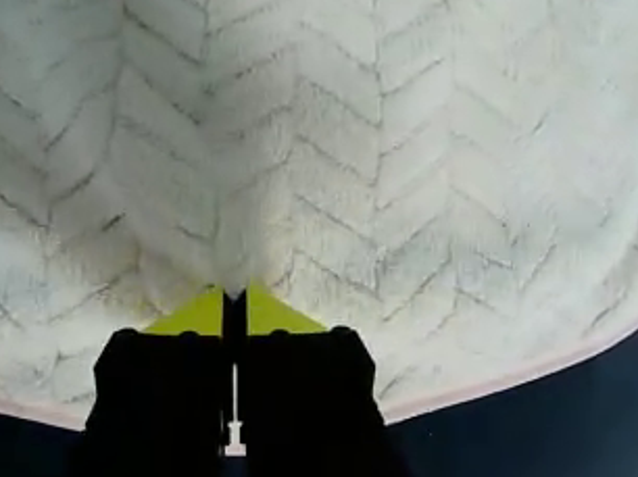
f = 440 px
what is distance of pixel x=511, y=90 to the camera -> 13.3 centimetres or so.
How far is pixel x=78, y=180 from where the picture was taken? -> It's about 10.7 centimetres away.
How far does the camera sit from pixel x=1, y=223? -> Pixel x=1, y=223 sits about 10.4 centimetres away.
Who's closer to the camera, pixel x=478, y=163 or pixel x=282, y=328? -> I'd say pixel x=282, y=328.
